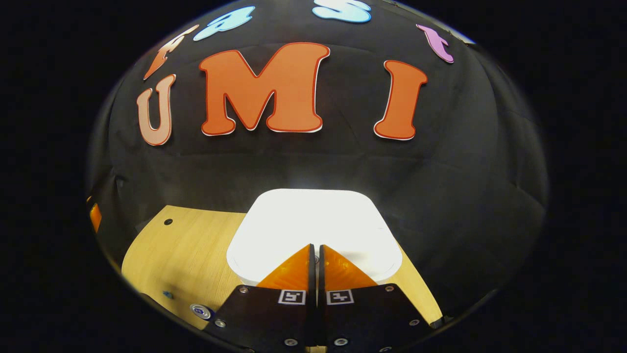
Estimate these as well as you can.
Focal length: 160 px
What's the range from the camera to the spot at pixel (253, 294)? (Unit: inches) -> 2.3
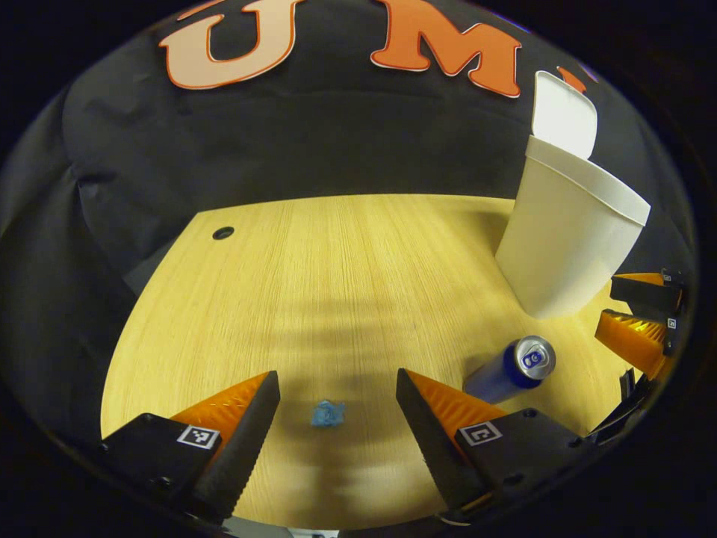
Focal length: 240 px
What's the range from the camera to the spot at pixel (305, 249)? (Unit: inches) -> 16.5
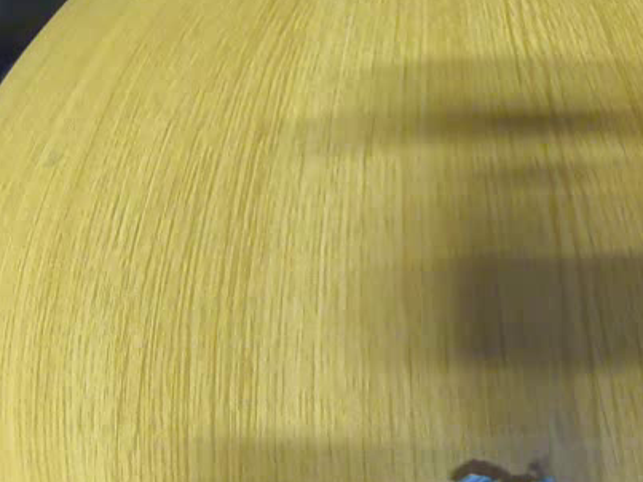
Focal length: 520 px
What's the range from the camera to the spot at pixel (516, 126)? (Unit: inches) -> 7.9
